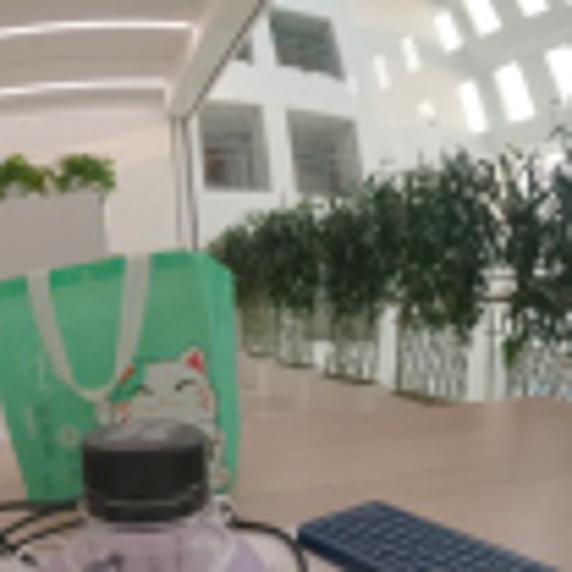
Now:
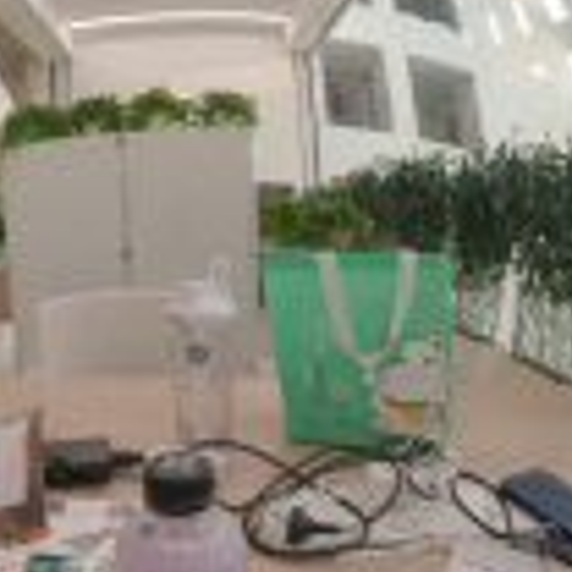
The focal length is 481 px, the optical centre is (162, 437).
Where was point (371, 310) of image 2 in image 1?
[95, 331]
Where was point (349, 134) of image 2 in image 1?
[226, 197]
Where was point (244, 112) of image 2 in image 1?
[101, 176]
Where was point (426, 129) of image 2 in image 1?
[305, 183]
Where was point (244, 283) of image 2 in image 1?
hidden
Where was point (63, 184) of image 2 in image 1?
out of view
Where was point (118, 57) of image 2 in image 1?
out of view
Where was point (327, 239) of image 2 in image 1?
hidden
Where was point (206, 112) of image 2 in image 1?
[62, 179]
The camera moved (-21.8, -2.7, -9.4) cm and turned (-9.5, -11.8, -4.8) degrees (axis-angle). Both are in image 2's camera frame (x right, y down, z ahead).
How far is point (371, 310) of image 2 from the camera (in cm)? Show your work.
Match in image 1: (95, 331)
Lens distortion: too large to triangulate
Depth ~ 54.4 cm
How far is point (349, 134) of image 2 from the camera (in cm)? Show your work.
Match in image 1: (226, 197)
Lens distortion: too large to triangulate
Depth ~ 553.8 cm
